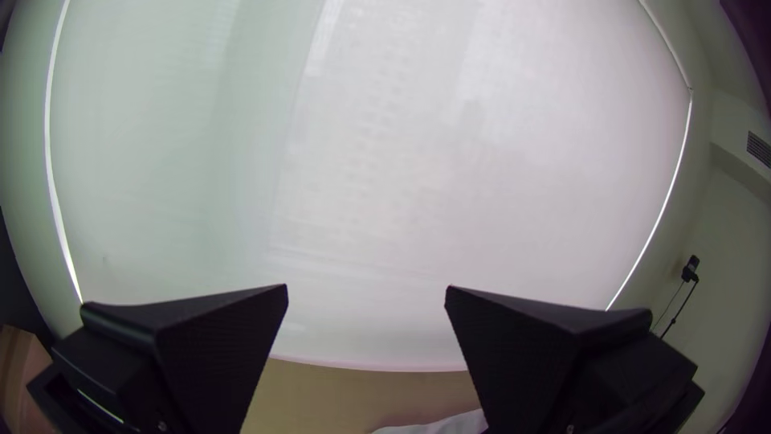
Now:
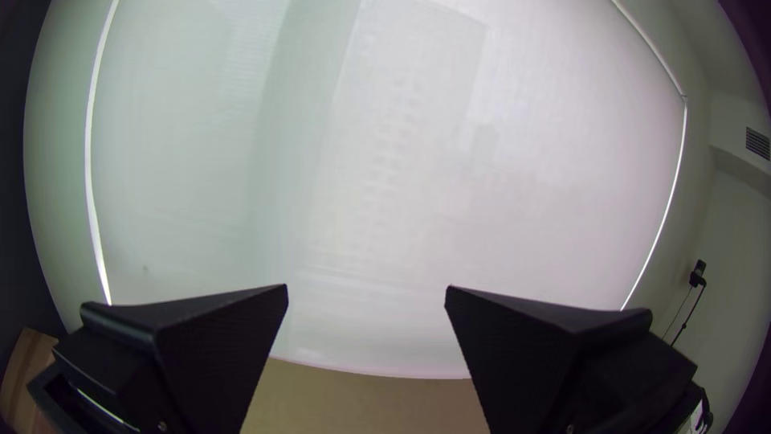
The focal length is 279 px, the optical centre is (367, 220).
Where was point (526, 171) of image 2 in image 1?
[521, 154]
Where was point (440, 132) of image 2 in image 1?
[427, 105]
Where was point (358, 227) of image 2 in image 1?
[331, 212]
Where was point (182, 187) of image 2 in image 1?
[140, 169]
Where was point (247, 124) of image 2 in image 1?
[207, 96]
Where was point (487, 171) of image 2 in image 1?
[478, 152]
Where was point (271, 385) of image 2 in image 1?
hidden
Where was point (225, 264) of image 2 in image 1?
[188, 253]
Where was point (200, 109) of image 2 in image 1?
[158, 82]
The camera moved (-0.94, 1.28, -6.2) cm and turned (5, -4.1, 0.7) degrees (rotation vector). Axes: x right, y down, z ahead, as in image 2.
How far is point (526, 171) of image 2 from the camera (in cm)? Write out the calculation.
In image 1: (521, 154)
Lens distortion: too large to triangulate
Depth by eye ≈ 51.9 cm
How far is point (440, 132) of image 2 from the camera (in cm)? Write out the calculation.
In image 1: (427, 105)
Lens distortion: too large to triangulate
Depth by eye ≈ 47.7 cm
